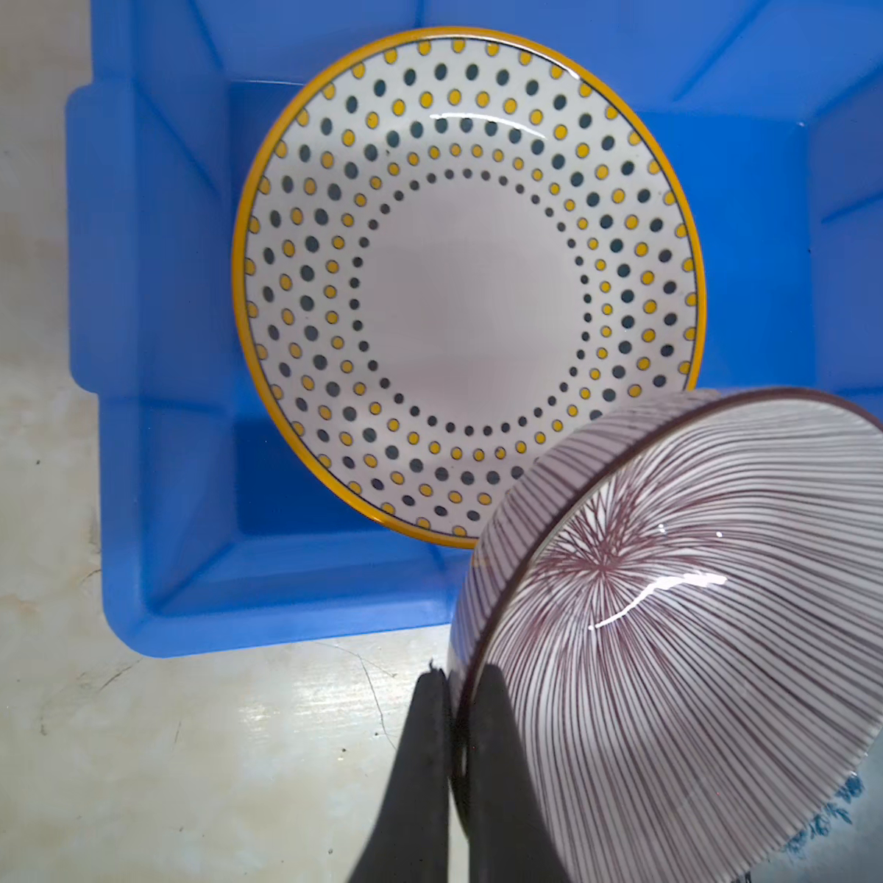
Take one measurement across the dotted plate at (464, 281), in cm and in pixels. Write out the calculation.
Real size ≈ 20.3 cm
Opposite edges: (266, 405), (645, 129)
Size in the image = sqrt((645 - 266)^2 + (405 - 129)^2) = 469 px
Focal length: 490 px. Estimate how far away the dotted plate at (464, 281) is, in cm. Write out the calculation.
Distance from the camera = focal length * real size / size in the image = 490 * 20.3 / 469 = 21.2 cm
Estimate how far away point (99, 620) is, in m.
0.240
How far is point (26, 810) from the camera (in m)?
0.234
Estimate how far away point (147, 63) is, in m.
0.166
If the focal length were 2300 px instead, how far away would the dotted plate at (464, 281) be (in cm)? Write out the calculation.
Distance from the camera = focal length * real size / size in the image = 2300 * 20.3 / 469 = 99.6 cm
